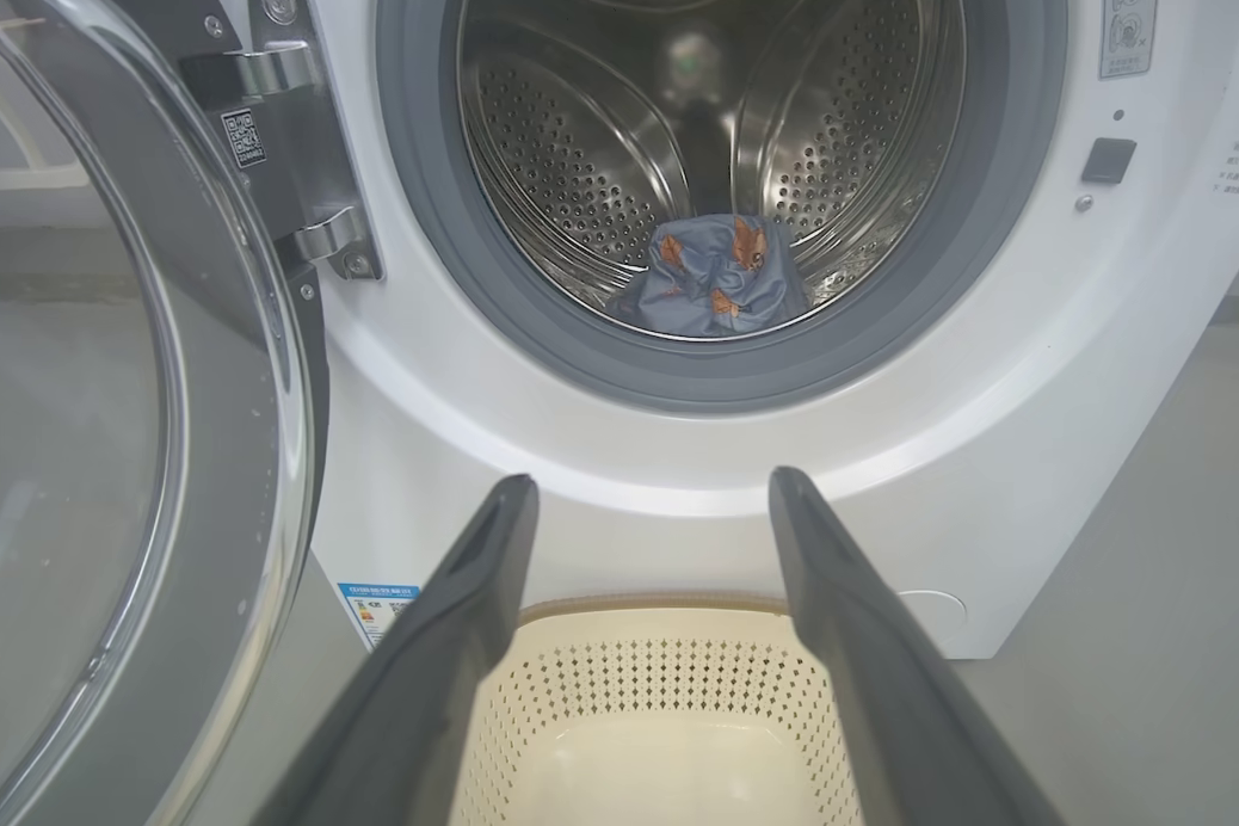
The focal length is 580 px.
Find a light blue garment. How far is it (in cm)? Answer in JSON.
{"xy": [720, 284], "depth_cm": 45.9}
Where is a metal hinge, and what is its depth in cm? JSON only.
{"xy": [264, 93], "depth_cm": 23.0}
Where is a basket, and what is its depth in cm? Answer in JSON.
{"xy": [655, 720], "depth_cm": 48.7}
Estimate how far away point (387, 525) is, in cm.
40.5
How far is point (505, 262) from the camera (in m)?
0.325
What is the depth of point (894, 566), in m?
0.435
